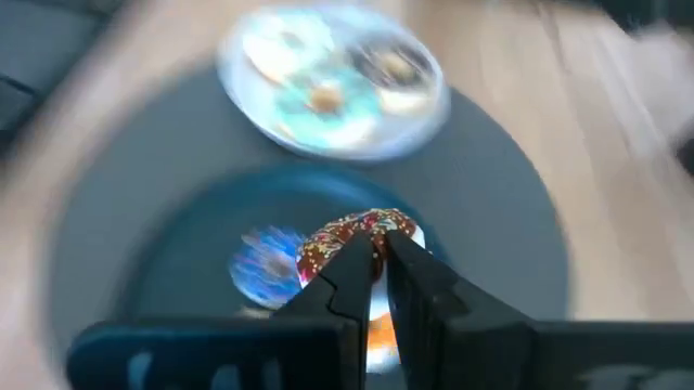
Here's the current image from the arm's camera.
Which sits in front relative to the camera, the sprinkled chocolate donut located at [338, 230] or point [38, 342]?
The sprinkled chocolate donut located at [338, 230]
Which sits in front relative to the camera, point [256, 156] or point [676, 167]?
Point [256, 156]
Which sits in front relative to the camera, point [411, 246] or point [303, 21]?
Point [411, 246]
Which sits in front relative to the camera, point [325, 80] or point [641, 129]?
Point [325, 80]
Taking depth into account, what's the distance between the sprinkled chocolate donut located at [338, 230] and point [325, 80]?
~0.174 m
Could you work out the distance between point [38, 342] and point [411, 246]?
~0.218 m
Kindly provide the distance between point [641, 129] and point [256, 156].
~0.382 m
